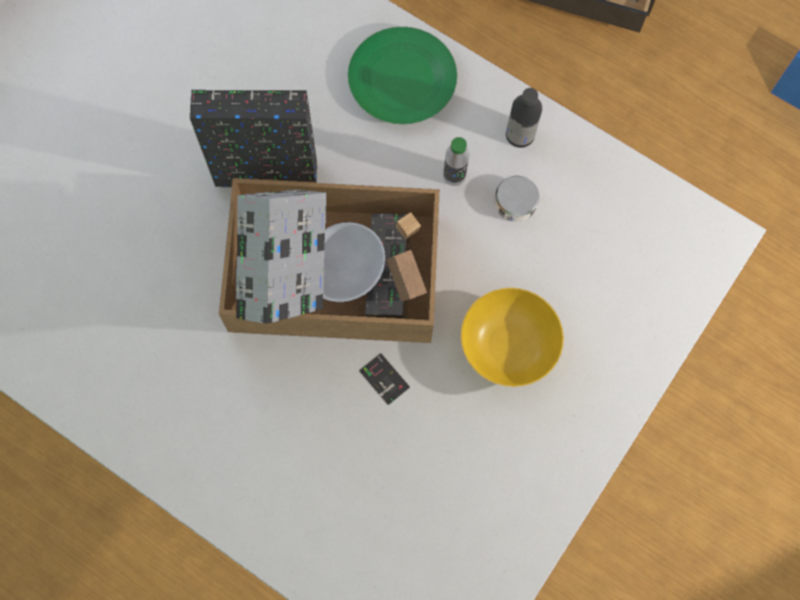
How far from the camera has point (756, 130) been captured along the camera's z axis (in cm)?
322.0

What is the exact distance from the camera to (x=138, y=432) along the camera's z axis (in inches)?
78.56

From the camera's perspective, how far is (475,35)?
3.305 meters

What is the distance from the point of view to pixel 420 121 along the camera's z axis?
2164 millimetres

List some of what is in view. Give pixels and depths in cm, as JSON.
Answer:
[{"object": "bottle", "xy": [524, 119], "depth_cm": 206.1}]

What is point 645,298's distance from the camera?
208.2cm

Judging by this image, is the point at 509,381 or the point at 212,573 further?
the point at 212,573

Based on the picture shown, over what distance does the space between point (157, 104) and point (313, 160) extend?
1.239 feet

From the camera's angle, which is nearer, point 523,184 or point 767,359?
point 523,184

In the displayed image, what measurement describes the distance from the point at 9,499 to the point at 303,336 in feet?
4.137

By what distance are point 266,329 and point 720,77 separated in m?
1.874

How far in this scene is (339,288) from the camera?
2.003 metres

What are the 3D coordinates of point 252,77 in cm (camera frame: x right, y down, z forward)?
(-29.7, -44.8, 221.5)

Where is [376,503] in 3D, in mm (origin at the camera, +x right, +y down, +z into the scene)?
(-42, 363, 1961)

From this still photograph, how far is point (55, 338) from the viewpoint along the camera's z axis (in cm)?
204.7

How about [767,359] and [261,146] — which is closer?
[261,146]

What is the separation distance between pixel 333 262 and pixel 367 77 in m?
0.425

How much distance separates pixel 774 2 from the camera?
335.0 centimetres
